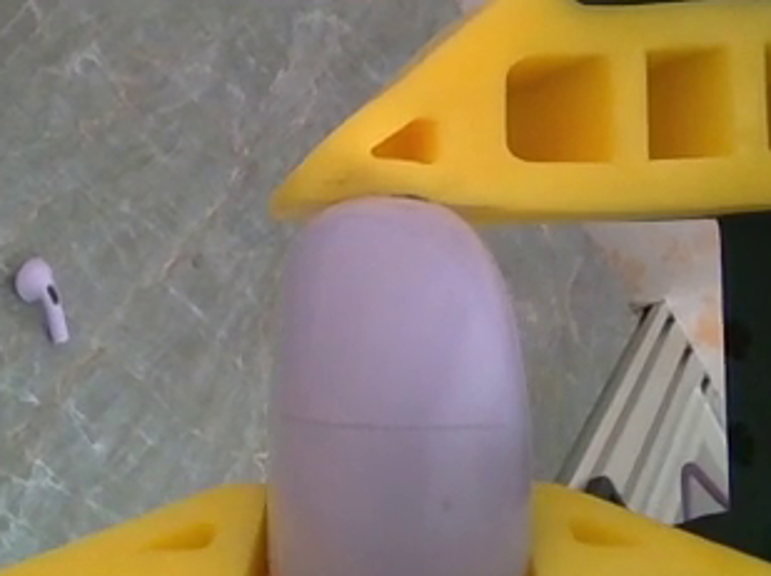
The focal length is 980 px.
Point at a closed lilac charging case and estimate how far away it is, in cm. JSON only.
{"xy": [402, 415], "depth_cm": 7.0}
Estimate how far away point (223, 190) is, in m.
0.470
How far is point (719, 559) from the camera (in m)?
0.072
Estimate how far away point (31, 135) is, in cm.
40.0
